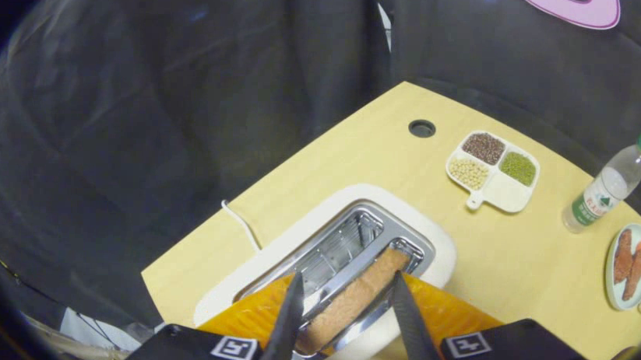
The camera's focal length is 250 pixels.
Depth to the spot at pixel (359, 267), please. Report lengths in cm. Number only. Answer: 16.8
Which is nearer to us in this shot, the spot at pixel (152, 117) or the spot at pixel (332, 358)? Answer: spot at pixel (332, 358)
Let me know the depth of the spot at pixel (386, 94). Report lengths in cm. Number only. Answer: 57.4
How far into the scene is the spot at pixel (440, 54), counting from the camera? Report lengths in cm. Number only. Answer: 49.3
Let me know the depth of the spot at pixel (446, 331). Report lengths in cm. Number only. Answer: 7.2
